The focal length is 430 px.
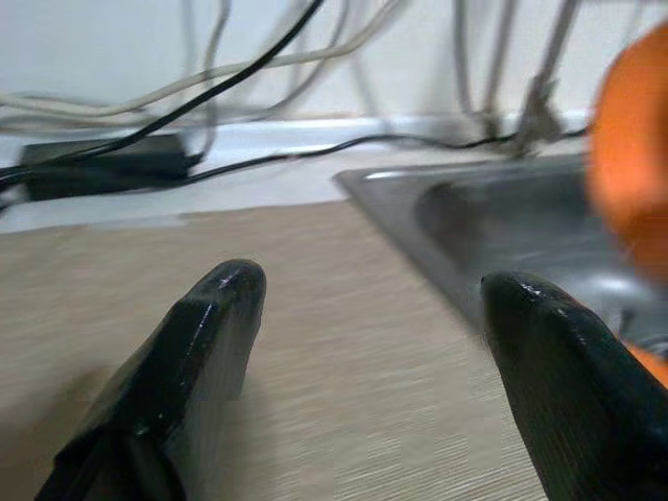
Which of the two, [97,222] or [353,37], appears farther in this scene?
[353,37]

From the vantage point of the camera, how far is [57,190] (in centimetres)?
34.2

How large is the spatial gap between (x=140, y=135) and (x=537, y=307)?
1.205 ft

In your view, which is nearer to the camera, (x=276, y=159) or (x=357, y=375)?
(x=357, y=375)

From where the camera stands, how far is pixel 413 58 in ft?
1.56

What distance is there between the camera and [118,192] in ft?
1.19

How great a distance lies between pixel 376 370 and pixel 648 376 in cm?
15.7

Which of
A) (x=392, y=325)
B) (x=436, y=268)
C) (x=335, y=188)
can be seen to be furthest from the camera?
(x=335, y=188)

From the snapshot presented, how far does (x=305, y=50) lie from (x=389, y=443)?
0.38 m

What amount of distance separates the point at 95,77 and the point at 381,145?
0.978 feet

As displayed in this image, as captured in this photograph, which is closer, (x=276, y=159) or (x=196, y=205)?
(x=196, y=205)

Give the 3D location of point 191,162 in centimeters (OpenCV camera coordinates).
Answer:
(-13.8, -8.3, 38.9)

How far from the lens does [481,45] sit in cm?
49.6

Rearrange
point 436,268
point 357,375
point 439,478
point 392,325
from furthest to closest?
point 436,268, point 392,325, point 357,375, point 439,478

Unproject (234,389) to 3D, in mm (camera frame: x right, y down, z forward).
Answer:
(-21, 27, 82)

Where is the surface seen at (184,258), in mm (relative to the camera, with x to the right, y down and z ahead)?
(-104, 5, 280)

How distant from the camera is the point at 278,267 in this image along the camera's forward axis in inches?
11.09

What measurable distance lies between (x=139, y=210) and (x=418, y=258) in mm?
227

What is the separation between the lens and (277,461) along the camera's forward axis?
0.16 meters

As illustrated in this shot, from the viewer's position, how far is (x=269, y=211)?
0.35 meters

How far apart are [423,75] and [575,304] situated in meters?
0.47

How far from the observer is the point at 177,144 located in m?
0.38

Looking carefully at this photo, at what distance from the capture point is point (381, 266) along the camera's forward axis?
296 millimetres
